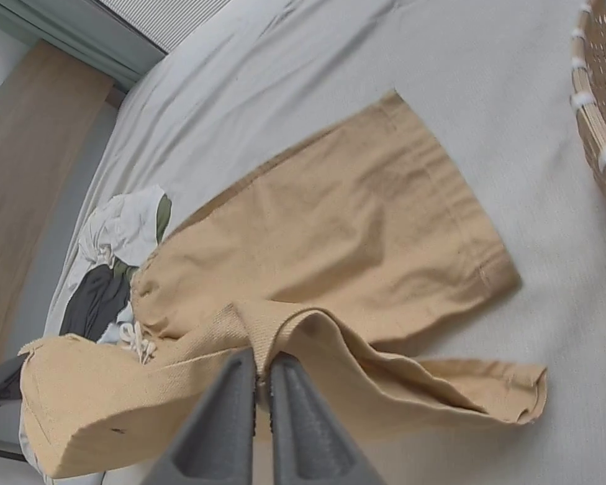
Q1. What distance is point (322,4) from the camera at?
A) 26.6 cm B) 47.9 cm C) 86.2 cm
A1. B

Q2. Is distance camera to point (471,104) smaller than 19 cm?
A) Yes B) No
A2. B

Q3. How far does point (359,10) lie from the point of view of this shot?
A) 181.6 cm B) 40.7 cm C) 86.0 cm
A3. B

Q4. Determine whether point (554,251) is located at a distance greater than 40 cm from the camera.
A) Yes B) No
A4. B

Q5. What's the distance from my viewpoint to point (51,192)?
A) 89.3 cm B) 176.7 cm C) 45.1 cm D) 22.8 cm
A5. A

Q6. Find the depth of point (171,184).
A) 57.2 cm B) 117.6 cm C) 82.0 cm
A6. A

